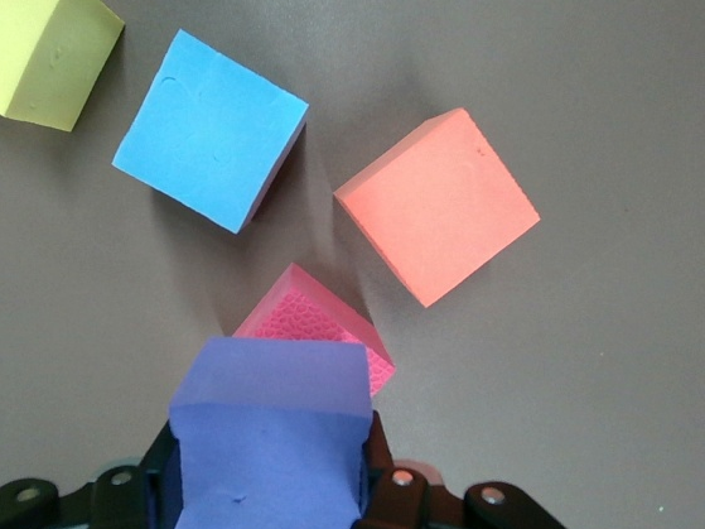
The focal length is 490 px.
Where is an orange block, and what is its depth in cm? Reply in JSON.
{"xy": [438, 203], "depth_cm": 20.4}
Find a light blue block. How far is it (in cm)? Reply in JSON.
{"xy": [211, 128], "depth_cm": 19.8}
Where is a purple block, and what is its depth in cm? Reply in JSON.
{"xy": [270, 446], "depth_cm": 13.4}
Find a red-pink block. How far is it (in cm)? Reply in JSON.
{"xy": [320, 327], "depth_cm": 21.1}
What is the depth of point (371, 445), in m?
0.135
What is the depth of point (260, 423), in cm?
13.3
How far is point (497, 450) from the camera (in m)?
0.290
